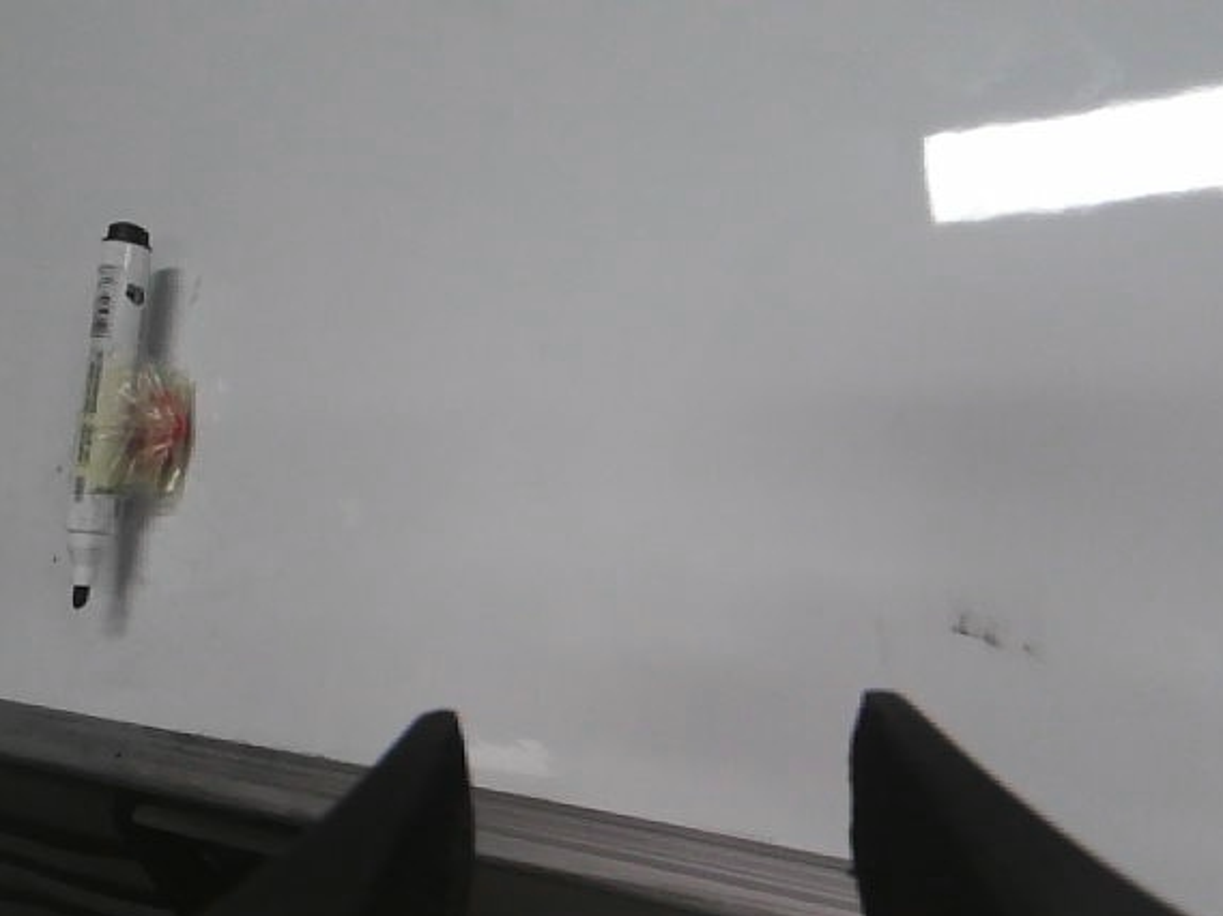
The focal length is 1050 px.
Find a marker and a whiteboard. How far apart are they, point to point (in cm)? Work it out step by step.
Marker: pixel (123, 269), depth ~ 36.9 cm
Whiteboard: pixel (630, 441), depth ~ 30.0 cm
Gap across the image ~ 18.9 cm
Depth gap = 36.9 - 30.0 = 6.9 cm
Total distance = sqrt(gap across the image**2 + depth gap**2) = sqrt(18.9**2 + 6.9**2) = 20.1 cm
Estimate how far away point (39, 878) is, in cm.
60.4
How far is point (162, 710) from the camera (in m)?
0.357
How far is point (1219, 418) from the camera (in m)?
0.241
